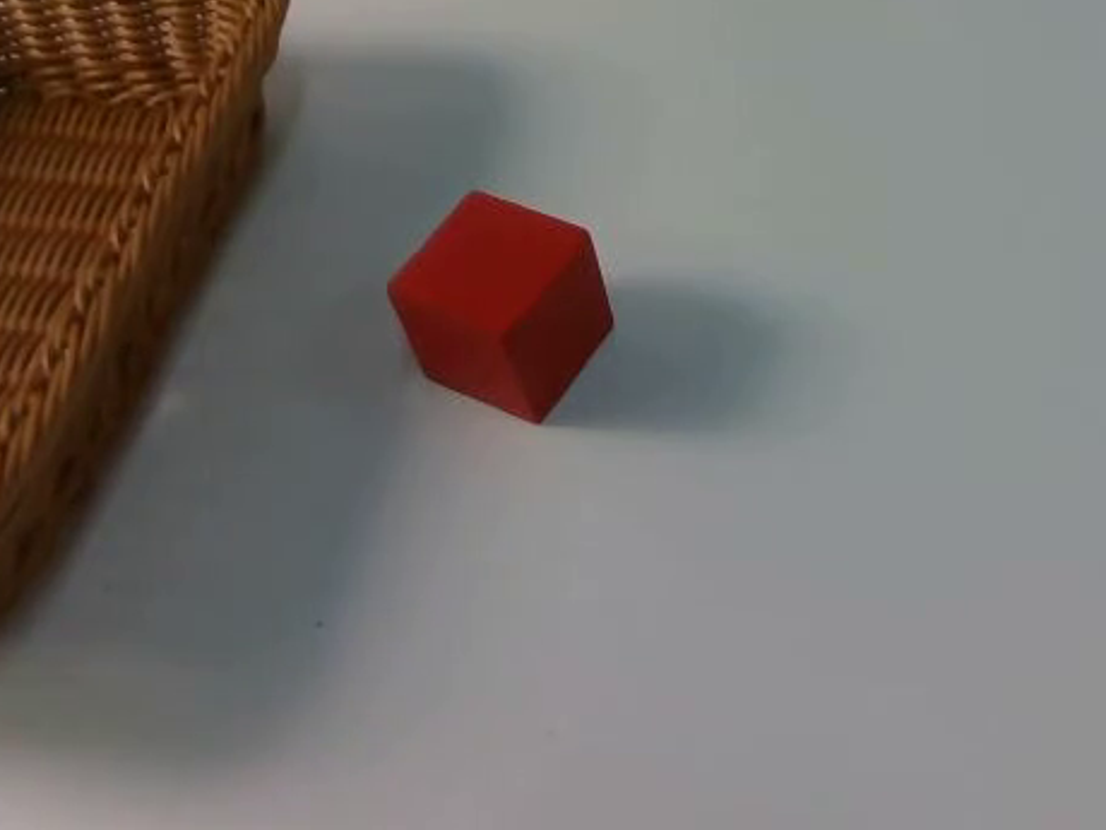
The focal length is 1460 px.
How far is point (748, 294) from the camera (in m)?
0.524
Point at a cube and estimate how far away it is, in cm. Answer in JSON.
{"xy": [501, 304], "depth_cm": 46.8}
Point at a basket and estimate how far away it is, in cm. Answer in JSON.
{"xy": [85, 155], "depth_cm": 59.3}
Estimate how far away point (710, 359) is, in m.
0.508
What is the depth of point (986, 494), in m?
0.462
